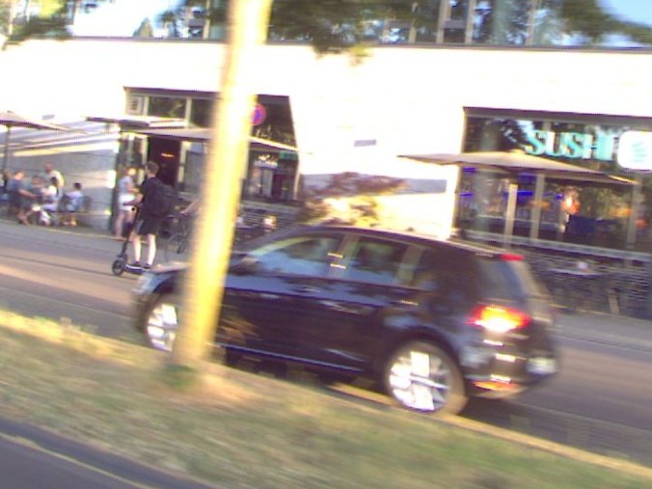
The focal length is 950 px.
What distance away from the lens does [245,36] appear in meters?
6.66

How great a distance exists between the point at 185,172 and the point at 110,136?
8.52ft

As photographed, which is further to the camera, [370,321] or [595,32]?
[370,321]

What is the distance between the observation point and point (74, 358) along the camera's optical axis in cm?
799

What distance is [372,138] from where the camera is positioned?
2104 centimetres

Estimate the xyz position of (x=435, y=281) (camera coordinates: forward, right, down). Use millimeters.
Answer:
(7859, 906, 286)

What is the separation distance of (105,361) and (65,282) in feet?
23.0

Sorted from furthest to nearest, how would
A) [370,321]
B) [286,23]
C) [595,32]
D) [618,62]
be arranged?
[618,62] > [286,23] > [370,321] > [595,32]

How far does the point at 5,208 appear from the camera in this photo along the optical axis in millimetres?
26286

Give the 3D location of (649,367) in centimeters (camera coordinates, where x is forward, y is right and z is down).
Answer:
(1250, 423, 155)

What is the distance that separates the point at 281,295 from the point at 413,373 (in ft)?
4.46

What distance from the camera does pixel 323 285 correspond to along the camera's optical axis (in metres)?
8.28

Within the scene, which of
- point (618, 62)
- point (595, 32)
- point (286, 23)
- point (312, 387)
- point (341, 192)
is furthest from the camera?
point (341, 192)

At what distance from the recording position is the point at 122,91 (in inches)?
993

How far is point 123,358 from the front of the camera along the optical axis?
8366 mm

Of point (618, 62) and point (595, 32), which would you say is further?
point (618, 62)

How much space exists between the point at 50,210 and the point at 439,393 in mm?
18365

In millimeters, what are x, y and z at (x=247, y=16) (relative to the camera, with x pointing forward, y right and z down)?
(6679, -555, -1545)

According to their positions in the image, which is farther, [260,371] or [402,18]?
[260,371]

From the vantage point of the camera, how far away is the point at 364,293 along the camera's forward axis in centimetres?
803

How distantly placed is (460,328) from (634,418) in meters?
2.68

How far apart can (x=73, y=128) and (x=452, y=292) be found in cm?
2028

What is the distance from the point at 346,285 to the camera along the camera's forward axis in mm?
8116
